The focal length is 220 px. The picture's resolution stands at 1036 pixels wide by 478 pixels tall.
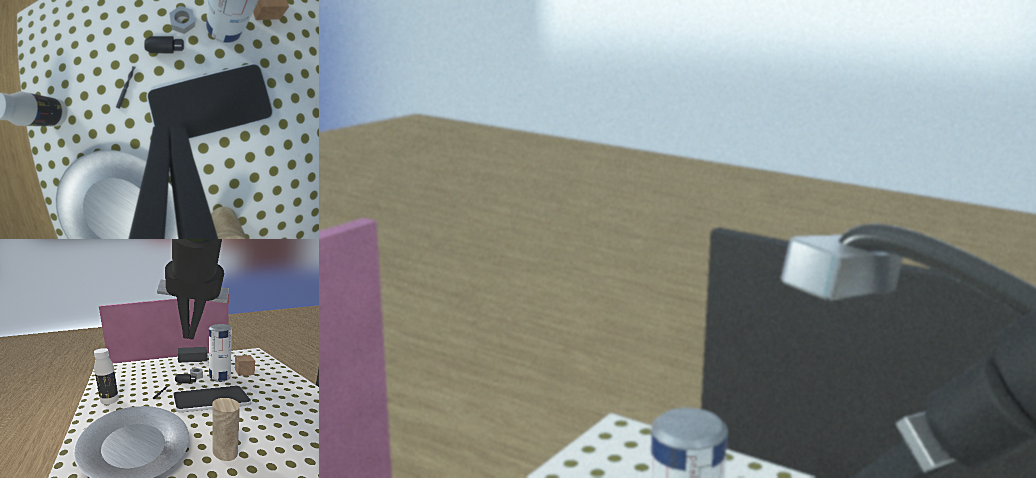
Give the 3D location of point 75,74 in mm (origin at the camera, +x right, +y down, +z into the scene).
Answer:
(-126, -68, 311)

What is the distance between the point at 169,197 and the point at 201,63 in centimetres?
18.0

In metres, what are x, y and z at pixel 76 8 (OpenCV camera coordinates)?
(-0.137, -0.185, 0.316)

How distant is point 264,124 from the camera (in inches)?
10.50

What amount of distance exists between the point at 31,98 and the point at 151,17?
198mm

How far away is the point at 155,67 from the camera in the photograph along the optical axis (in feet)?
0.96

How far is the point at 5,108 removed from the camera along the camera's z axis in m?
0.19

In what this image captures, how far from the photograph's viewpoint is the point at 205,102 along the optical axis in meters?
0.27

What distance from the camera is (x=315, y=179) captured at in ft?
0.82

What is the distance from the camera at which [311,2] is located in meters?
0.26

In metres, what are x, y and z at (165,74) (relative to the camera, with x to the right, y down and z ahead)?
(0.008, -0.059, 0.289)

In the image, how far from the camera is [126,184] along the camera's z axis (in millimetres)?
288

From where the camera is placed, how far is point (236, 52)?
0.904 ft

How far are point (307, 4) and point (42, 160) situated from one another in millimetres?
491

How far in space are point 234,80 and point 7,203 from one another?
1.69m

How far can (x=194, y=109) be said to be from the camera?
274mm

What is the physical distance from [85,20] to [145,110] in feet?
0.58
